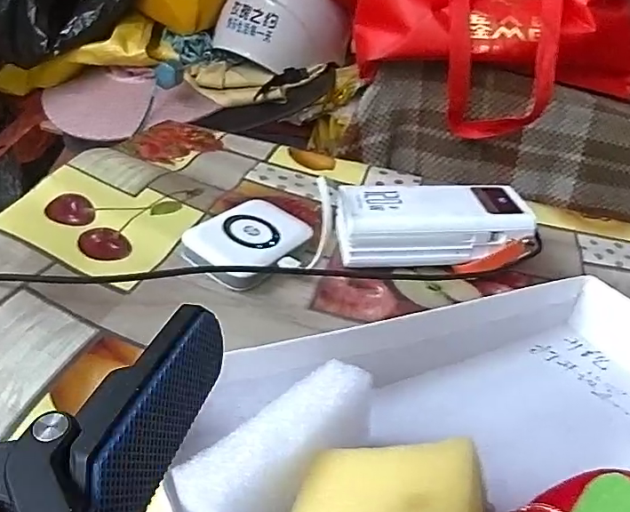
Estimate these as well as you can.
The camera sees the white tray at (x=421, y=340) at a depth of 28.1 cm.
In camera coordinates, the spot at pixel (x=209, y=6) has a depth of 74.7 cm.
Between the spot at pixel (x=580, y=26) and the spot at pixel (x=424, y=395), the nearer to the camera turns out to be the spot at pixel (x=424, y=395).
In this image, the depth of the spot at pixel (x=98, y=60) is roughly 73.7 cm.
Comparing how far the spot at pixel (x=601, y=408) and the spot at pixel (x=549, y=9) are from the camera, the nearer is the spot at pixel (x=601, y=408).
